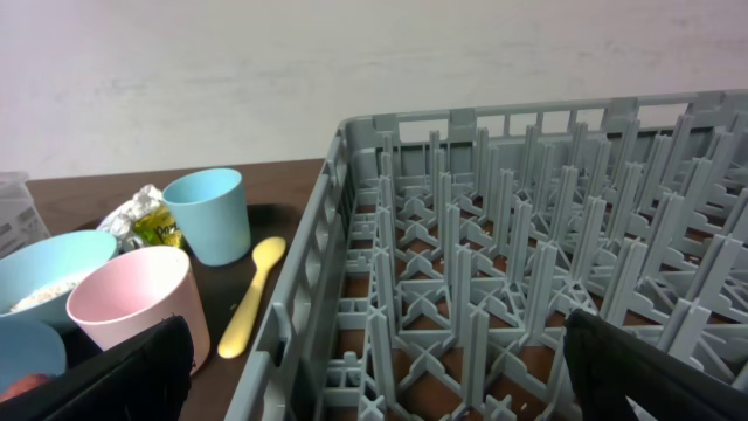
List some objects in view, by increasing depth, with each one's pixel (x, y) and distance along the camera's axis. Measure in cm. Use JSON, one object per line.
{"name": "light blue bowl", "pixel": [29, 347], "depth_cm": 28.1}
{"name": "pink cup", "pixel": [133, 291], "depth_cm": 29.0}
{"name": "yellow spoon", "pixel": [233, 343], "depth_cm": 30.2}
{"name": "light blue cup", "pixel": [208, 207], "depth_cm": 35.1}
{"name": "gray plastic dish rack", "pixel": [435, 264], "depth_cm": 36.3}
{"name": "crumpled foil wrapper", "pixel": [144, 220], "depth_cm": 37.9}
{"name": "light blue bowl", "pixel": [39, 264], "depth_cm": 38.1}

